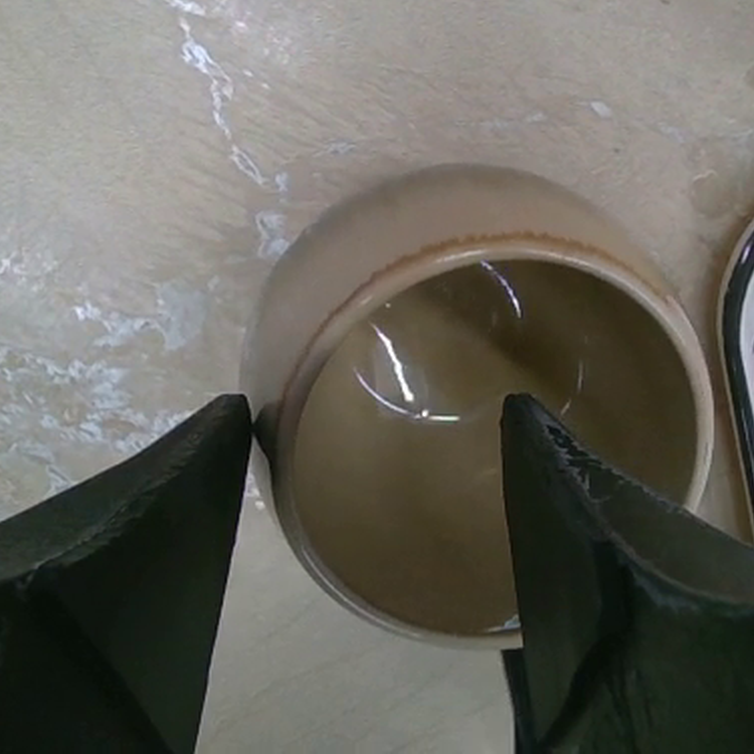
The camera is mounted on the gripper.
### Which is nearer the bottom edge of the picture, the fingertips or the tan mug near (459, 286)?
The fingertips.

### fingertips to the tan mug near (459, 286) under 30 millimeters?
No.

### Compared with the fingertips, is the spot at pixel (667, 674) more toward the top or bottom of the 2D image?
Bottom.

